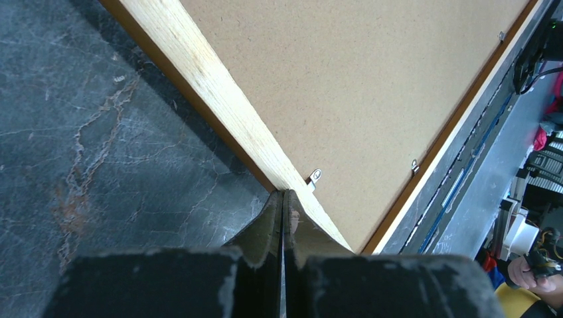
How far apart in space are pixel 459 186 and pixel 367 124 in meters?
0.33

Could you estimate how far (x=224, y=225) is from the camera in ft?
0.50

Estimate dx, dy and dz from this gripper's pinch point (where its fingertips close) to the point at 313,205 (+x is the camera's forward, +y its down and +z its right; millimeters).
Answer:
(18, 8, 18)

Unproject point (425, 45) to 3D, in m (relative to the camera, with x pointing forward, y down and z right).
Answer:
(0.221, -0.089, 0.108)

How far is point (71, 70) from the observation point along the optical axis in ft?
0.30

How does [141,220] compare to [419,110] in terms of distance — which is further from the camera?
[419,110]

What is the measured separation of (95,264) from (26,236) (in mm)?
93

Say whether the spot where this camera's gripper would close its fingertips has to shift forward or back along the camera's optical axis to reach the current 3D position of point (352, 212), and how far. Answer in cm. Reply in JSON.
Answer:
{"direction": "forward", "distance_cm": 7.5}

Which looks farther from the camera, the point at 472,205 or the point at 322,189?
the point at 472,205

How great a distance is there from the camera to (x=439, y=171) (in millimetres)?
366

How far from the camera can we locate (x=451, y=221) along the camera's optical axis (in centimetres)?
48.2

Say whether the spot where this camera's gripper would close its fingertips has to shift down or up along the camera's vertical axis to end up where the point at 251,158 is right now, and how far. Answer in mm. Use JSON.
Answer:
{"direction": "up", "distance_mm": 19}

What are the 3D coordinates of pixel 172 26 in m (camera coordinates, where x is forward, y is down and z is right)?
(0.088, -0.041, -0.035)

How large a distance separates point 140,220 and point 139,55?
2.63 inches

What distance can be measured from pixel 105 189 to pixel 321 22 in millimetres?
122

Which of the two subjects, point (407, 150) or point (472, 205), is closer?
point (407, 150)

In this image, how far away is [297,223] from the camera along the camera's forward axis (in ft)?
0.32

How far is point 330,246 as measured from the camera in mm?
77

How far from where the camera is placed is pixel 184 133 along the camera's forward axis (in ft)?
0.40

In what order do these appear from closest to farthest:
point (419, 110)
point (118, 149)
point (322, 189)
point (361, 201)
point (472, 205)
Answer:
point (118, 149)
point (322, 189)
point (361, 201)
point (419, 110)
point (472, 205)

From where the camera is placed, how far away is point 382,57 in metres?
0.19

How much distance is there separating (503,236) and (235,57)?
116.4cm

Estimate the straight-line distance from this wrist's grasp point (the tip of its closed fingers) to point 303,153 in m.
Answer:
0.03

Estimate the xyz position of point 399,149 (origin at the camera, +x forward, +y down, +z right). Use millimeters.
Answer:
(246, -9, 97)

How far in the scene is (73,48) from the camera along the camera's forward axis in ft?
0.29

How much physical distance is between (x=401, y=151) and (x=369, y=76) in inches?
3.66

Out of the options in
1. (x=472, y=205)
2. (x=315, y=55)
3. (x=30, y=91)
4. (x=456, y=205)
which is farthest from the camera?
(x=472, y=205)
